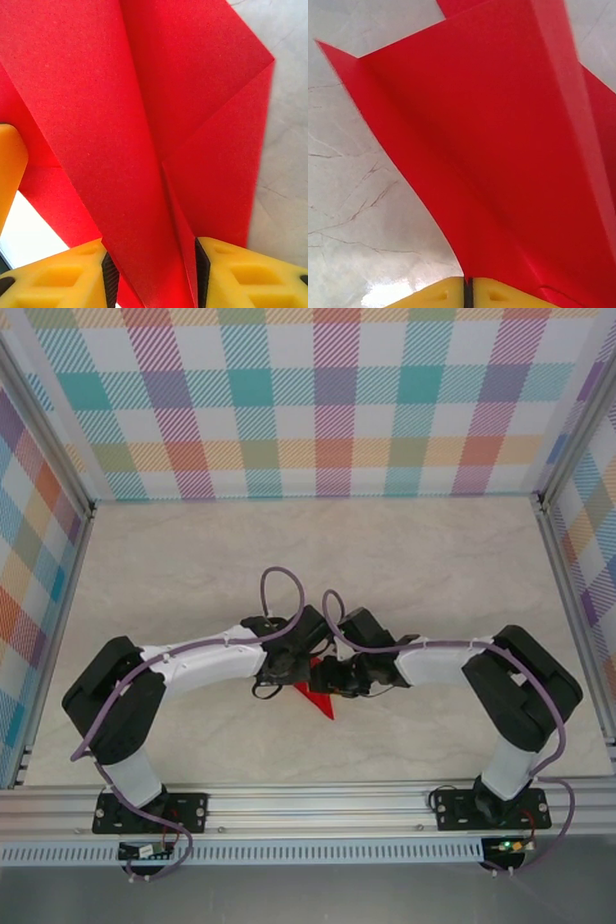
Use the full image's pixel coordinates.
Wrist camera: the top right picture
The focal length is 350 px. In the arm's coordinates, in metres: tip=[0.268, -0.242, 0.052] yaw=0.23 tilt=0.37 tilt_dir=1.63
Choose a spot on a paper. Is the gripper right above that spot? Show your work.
Paper: at (517, 155)
Spot straight below the gripper: (463, 257)
Error right in the image: about 0.017 m
Error up in the image: about 0.037 m
Image right, in the arm's axes = (cos(yaw), sin(yaw)) = (cos(0.23), sin(0.23)) = (0.974, 0.228)
Image up, in the arm's axes = (-sin(yaw), cos(yaw)) = (-0.228, 0.974)
Move = error right * image right + error up * image up = 0.017 * (0.974, 0.228) + 0.037 * (-0.228, 0.974) = (0.008, 0.040) m
Goal = tip + move = (0.268, -0.242) + (0.008, 0.040) = (0.276, -0.202) m
Distance to move = sqrt(0.008^2 + 0.040^2) = 0.041 m
Lined up (within 0.02 m)? 0.041 >= 0.02, so no
